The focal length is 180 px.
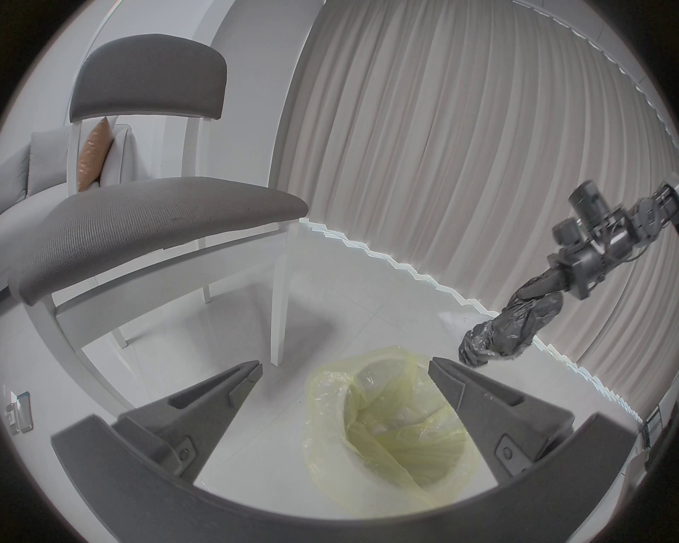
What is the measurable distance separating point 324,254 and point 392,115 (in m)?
1.168

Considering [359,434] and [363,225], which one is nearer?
[359,434]

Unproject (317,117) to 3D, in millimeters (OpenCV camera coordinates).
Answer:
(-217, -1441, 1379)

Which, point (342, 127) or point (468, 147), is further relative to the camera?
point (342, 127)

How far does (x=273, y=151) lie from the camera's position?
171.6 cm

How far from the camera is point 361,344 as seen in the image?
62.7cm

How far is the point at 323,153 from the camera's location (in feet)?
4.806

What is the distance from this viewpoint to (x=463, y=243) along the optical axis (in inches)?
42.27

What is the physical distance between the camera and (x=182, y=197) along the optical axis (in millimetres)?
168

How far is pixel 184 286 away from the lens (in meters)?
0.159

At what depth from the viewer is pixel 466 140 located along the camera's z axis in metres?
0.879

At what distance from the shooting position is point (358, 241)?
155.2 centimetres

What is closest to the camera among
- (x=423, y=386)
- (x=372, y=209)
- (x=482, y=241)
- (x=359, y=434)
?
(x=359, y=434)

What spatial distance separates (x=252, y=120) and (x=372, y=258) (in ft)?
5.741

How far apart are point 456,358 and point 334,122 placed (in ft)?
6.067

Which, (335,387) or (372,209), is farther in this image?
(372,209)

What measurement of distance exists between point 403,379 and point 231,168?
2025 mm

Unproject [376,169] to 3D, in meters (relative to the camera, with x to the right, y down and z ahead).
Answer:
(0.271, -0.783, 1.267)

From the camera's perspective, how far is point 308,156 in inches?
60.30

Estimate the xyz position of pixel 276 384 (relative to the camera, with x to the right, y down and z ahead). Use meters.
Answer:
(-0.169, 0.296, 0.422)

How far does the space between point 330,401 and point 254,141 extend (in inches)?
83.44

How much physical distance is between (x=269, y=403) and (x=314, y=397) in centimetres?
24.4

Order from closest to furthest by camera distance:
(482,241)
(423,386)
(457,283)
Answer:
(423,386) < (482,241) < (457,283)
